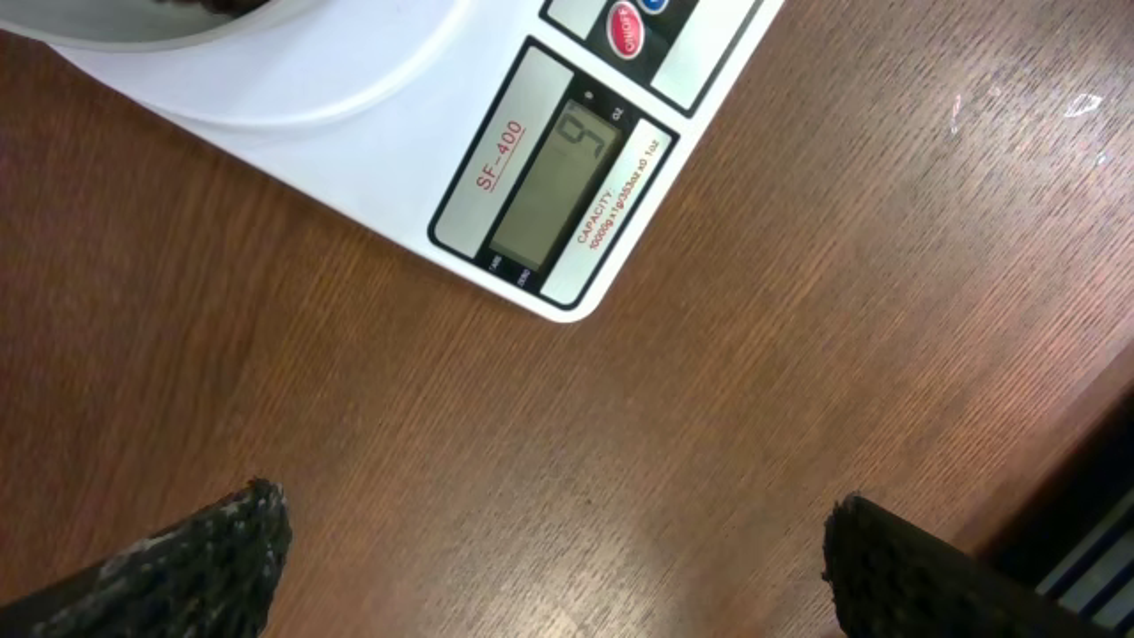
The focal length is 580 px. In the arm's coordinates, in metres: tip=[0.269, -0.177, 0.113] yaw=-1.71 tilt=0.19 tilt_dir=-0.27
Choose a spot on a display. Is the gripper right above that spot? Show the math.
Display: pixel (580, 142)
Where the gripper would land: (557, 323)
Error right in the picture ≈ 0.006 m
Error up in the picture ≈ 0.063 m
Picture right, in the arm's axes = (cos(yaw), sin(yaw)) = (cos(-1.71), sin(-1.71)) = (-0.139, -0.990)
Picture up, in the arm's axes = (-sin(yaw), cos(yaw)) = (0.990, -0.139)
Move = error right × picture right + error up × picture up = 0.006 × (-0.139, -0.990) + 0.063 × (0.990, -0.139) = (0.062, -0.015) m
Goal = tip + move = (0.269, -0.177) + (0.062, -0.015) = (0.331, -0.192) m
Distance to move = √(0.062² + (-0.015)²) = 0.064 m
Lined up (within 0.02 m)? 0.064 ≥ 0.02, so no
